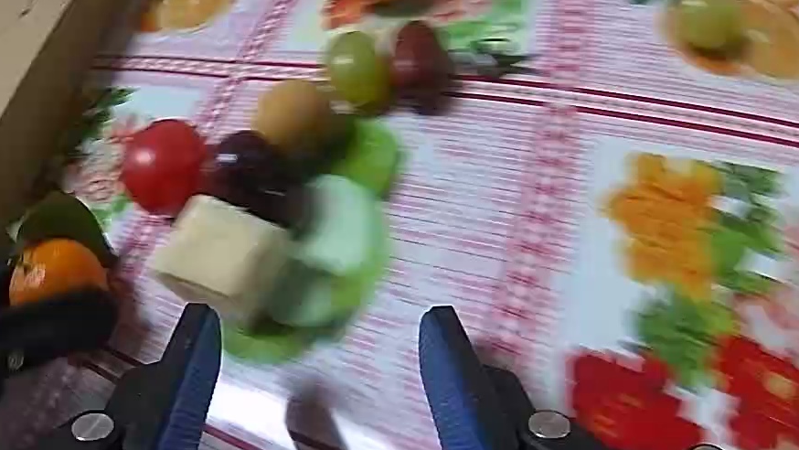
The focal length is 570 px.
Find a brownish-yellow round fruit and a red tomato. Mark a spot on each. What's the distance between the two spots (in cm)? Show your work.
Brownish-yellow round fruit: at (293, 116), depth ≈ 17.2 cm
Red tomato: at (166, 153), depth ≈ 17.2 cm
Offset across the image ≈ 4.1 cm
Depth offset = 17.2 - 17.2 = 0.0 cm
Straight-line distance = √(offset across the image² + depth offset²) = √(4.1² + 0.0²) = 4.1 cm
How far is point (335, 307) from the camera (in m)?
0.15
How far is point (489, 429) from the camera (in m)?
0.08
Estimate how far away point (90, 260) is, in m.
0.17
